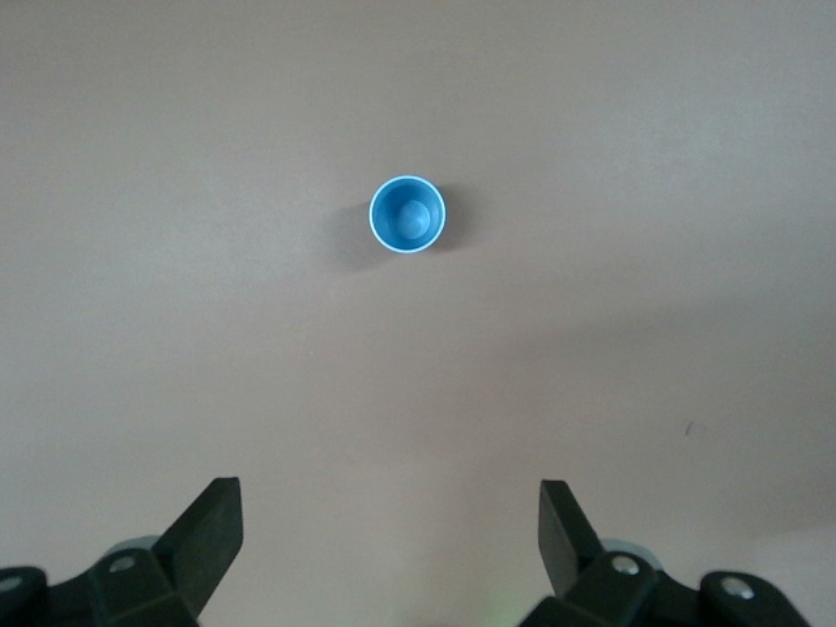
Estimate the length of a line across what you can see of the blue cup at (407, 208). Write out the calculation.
Real span ≈ 8.2 cm
Endpoints: (407, 175), (407, 252)
Span in the image = 252 − 175 = 77 px
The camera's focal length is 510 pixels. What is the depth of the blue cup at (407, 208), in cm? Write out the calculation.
Depth = focal length × real span ÷ span in the image = 510 × 8.2 ÷ 77 = 54.3 cm
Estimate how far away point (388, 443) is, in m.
0.661
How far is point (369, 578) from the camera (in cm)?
69.0
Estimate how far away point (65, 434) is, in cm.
65.9
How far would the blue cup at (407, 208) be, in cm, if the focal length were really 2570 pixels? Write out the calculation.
Depth = focal length × real span ÷ span in the image = 2570 × 8.2 ÷ 77 = 273.7 cm
